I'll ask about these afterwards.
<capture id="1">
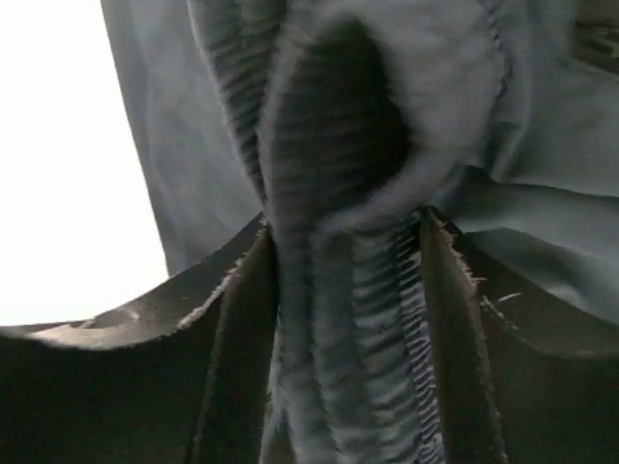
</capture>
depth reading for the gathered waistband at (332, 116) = 0.130 m
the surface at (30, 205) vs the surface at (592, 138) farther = the surface at (30, 205)
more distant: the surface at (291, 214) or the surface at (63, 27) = the surface at (63, 27)
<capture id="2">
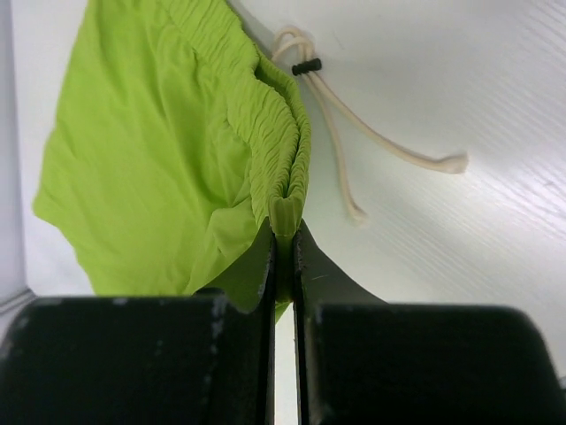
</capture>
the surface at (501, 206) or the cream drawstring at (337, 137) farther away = the cream drawstring at (337, 137)
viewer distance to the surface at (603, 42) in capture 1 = 0.133 m
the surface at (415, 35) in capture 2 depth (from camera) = 0.256 m
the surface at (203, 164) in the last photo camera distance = 0.384 m
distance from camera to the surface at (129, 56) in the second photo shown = 0.396 m
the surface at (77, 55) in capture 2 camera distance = 0.436 m
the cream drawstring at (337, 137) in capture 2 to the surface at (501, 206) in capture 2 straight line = 0.143 m
